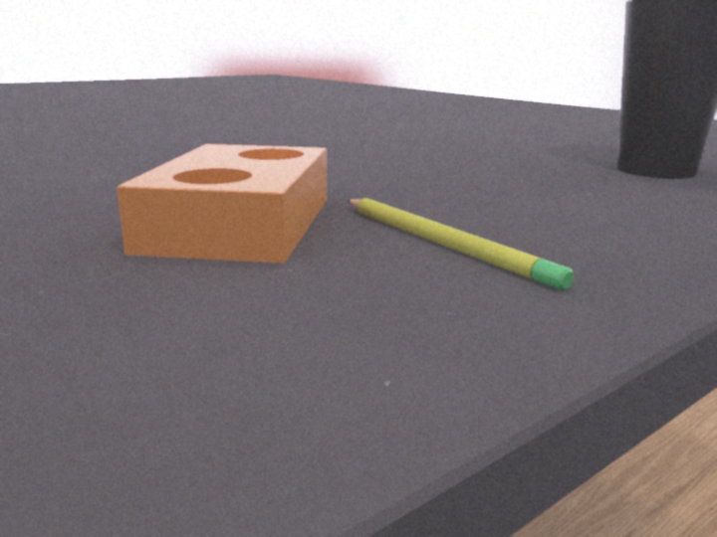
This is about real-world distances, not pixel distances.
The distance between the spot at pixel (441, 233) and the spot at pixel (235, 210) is 8.7 cm.
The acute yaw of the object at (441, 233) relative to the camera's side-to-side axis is 54°.
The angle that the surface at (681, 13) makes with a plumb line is 6°.
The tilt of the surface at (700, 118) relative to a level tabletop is 84°.
